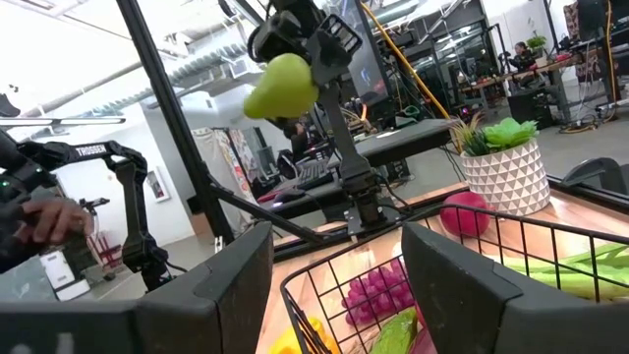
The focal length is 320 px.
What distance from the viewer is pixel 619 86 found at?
3617mm

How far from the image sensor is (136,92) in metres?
4.249

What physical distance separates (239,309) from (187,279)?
0.013 meters

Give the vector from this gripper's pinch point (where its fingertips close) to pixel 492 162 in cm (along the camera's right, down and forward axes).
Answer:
(31.2, -4.6, 45.3)

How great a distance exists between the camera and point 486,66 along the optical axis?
4803 millimetres

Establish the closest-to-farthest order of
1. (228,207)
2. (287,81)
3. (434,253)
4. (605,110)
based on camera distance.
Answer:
(434,253), (287,81), (228,207), (605,110)

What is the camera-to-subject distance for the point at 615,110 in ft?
12.036

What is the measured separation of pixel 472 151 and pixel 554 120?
4.664 metres

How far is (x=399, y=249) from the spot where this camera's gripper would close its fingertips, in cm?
56.6

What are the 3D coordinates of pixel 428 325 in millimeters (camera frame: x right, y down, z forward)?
(33, 41, 88)

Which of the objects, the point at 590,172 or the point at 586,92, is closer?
the point at 590,172

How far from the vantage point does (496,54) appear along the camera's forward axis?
15.525 ft

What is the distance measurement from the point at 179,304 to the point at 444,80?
17.950ft

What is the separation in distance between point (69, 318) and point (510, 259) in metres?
0.541

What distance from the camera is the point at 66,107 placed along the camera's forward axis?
4086 mm

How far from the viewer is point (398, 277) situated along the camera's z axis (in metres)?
0.439

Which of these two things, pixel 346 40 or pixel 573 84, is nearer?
pixel 346 40

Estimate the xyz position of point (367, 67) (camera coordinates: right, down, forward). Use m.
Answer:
(0.208, -0.419, 1.198)

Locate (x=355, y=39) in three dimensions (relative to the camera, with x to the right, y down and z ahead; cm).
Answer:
(5.8, -18.5, 42.4)

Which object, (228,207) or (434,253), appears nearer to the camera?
(434,253)

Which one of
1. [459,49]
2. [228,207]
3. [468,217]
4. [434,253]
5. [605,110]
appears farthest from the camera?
[459,49]

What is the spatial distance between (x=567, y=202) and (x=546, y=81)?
4.611 meters

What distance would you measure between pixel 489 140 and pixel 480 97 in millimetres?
4972

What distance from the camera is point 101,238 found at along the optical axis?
172.92 inches

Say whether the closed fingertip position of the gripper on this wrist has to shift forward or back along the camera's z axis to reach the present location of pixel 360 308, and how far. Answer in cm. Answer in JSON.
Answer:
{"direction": "forward", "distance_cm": 32.8}

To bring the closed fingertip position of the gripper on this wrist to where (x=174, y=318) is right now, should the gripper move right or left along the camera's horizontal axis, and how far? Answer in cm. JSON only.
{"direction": "left", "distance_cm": 3.0}

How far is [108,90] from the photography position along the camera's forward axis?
4153mm
